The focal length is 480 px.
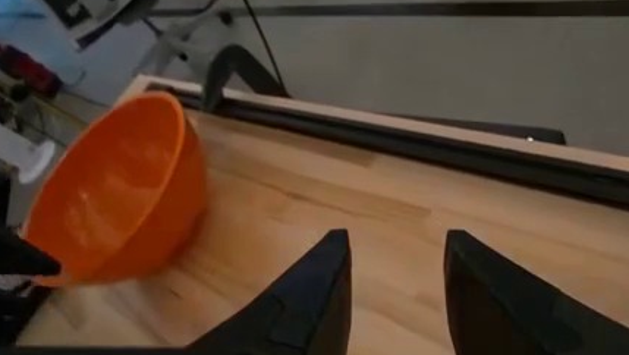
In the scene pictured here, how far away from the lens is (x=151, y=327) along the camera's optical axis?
48.7cm

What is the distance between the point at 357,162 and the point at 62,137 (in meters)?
2.69

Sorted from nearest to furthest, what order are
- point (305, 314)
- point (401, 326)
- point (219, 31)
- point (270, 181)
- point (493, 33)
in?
point (305, 314), point (401, 326), point (270, 181), point (493, 33), point (219, 31)

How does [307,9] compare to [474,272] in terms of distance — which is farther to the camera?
[307,9]

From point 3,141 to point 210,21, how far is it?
128.2 centimetres

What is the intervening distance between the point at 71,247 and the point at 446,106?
1255 mm

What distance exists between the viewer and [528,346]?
0.06 m

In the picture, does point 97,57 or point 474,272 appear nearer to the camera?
point 474,272

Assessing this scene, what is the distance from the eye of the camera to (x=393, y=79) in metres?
1.71

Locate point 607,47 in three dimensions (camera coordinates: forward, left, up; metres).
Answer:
(1.320, -0.860, 0.381)

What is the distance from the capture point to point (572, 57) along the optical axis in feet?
4.48

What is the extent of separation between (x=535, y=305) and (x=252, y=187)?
0.46 m

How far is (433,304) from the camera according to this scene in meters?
0.34

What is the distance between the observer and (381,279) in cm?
37.6

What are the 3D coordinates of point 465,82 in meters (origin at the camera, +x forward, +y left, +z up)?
(1.531, -0.498, 0.312)

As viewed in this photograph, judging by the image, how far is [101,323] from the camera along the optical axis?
53.1 centimetres

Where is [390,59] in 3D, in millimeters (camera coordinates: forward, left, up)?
(1778, -290, 446)

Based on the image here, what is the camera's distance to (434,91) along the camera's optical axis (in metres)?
1.58

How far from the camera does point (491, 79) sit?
147.9 cm

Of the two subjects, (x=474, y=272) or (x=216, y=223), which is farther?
(x=216, y=223)

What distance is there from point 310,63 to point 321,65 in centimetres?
7.2

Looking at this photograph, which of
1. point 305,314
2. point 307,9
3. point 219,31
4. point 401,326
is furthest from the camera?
point 219,31

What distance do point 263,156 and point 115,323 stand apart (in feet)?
0.77
